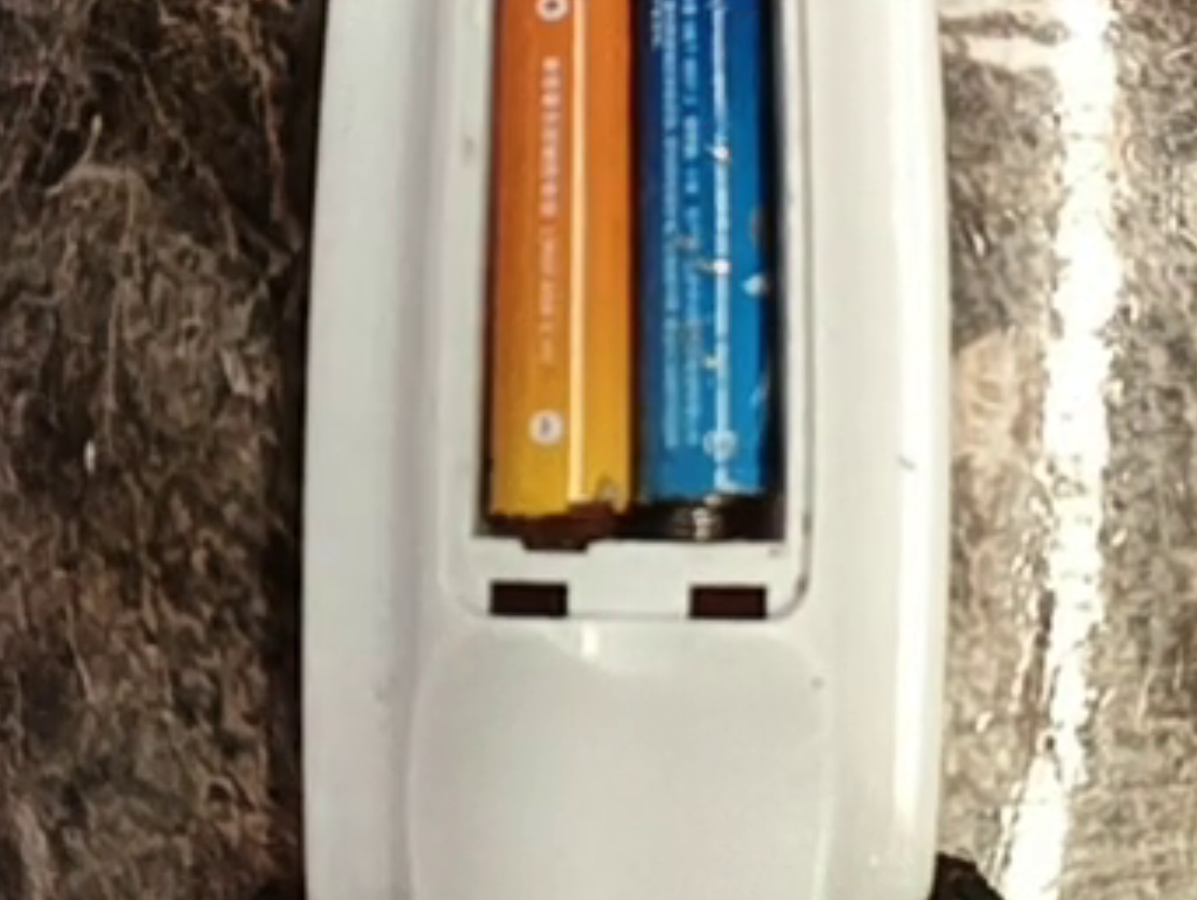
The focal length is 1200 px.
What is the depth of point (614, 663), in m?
0.078
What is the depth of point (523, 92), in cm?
8.6
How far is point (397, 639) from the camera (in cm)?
8.1
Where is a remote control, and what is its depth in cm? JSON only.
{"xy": [621, 782], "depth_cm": 7.7}
